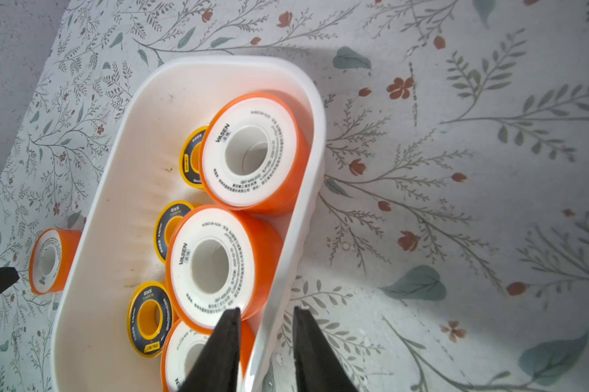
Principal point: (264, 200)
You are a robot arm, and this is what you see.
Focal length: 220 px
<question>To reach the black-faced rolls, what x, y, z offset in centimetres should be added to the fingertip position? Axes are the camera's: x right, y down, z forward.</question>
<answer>-11.6, 4.7, 10.4</answer>
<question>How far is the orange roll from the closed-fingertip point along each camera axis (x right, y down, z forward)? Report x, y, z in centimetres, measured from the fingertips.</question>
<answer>-3.5, -7.2, 5.8</answer>
